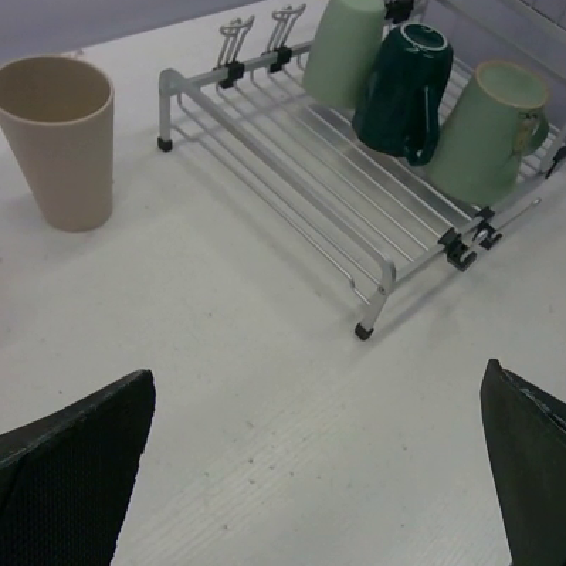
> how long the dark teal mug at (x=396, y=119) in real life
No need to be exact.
12 cm, roughly.
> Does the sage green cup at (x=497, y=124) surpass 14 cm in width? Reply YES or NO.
NO
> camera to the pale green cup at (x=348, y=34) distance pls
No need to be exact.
Close to 55 cm.
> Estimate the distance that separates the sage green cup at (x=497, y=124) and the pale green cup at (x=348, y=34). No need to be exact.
Estimated: 18 cm.
